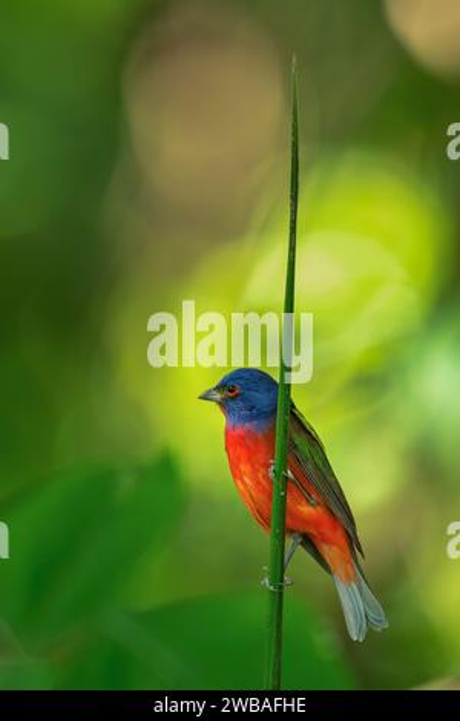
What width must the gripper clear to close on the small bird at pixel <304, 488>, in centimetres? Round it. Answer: Edge to edge, the small bird at pixel <304, 488> spans 4 cm.
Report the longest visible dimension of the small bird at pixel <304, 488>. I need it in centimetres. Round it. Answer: The longest measurement of the small bird at pixel <304, 488> is around 14 cm.
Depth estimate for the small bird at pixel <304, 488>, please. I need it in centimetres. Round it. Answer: Relative to the camera, the small bird at pixel <304, 488> sits at a depth of 70 cm.
